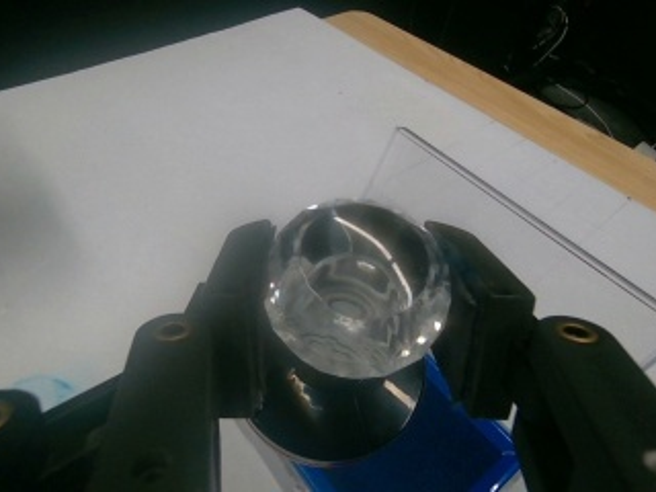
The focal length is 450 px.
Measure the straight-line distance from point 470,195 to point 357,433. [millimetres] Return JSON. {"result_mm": 131}
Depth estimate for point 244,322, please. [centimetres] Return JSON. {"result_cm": 7.5}
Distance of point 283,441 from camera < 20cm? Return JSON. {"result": true}
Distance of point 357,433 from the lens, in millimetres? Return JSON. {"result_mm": 95}
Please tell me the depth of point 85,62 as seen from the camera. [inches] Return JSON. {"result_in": 17.2}
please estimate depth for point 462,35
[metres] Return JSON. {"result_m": 1.363}
